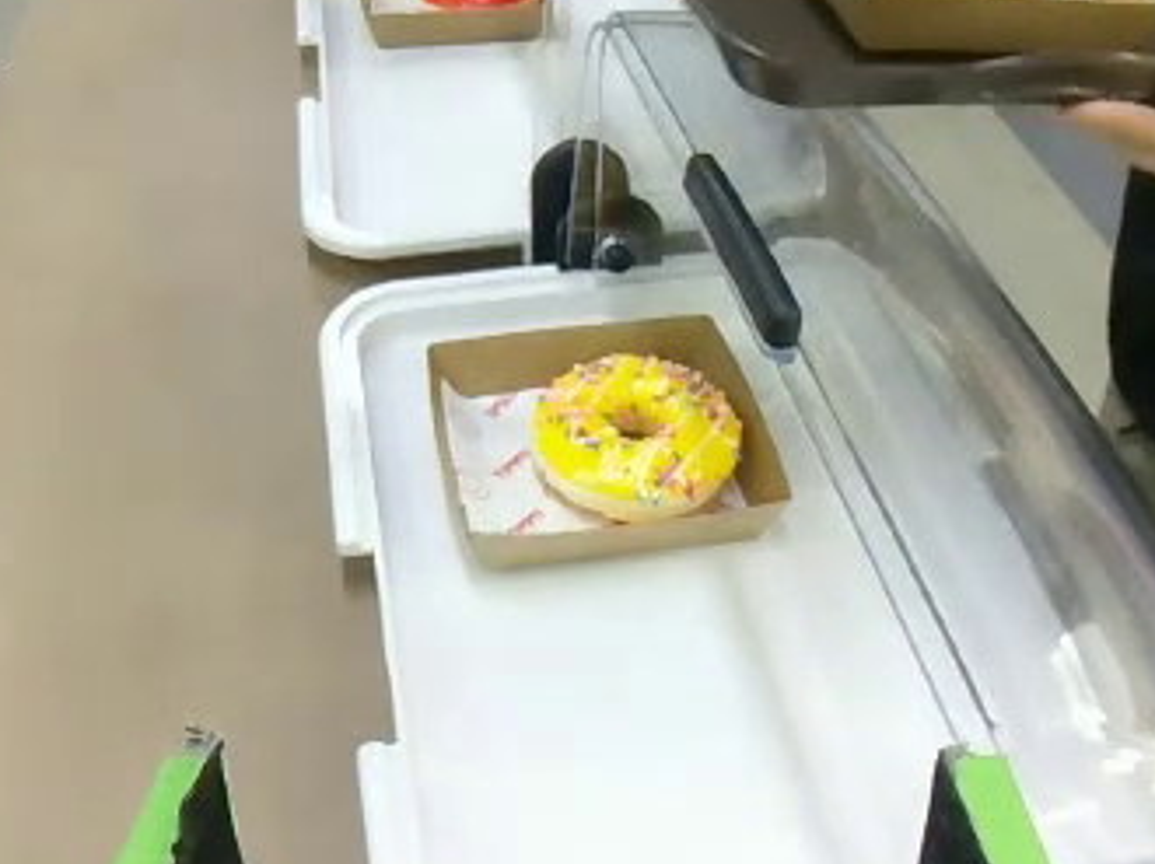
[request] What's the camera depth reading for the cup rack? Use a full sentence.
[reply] I can't find the cup rack in this picture.
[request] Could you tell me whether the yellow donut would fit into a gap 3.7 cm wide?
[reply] No.
